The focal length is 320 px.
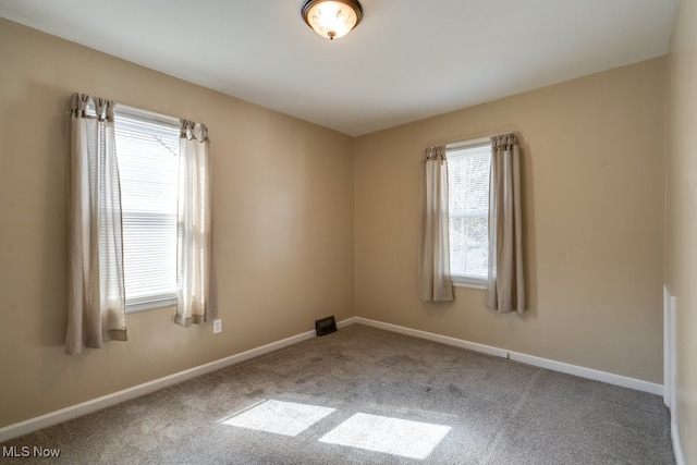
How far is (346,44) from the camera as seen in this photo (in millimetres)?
2312

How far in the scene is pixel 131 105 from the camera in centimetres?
251

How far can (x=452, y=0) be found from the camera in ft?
6.15

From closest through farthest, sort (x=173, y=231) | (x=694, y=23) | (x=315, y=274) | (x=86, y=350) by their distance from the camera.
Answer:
(x=694, y=23), (x=86, y=350), (x=173, y=231), (x=315, y=274)

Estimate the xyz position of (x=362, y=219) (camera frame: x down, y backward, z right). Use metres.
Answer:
(-0.18, -4.49, 0.19)

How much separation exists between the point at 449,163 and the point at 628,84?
5.20 feet

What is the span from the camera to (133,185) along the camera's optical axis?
2506 millimetres

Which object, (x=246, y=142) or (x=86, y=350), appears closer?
(x=86, y=350)

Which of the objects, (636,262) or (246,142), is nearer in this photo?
(636,262)

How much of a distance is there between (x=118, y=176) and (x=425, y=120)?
123 inches

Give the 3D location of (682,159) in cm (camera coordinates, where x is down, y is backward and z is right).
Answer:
(-39, -175, 181)

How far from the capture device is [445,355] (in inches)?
131

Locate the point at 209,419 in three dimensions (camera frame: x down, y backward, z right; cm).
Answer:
(128, -221, -95)

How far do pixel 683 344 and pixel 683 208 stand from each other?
69 cm

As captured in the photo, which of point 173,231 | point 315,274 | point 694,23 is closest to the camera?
point 694,23

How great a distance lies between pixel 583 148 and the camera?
110 inches

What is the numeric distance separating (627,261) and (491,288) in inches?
42.4

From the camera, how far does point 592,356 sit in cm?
277

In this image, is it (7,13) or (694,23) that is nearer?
(694,23)

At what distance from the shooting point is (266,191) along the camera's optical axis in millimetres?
3479

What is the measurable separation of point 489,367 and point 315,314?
2.01 metres

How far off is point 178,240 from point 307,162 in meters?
1.79

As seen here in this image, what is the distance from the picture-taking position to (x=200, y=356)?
293 centimetres
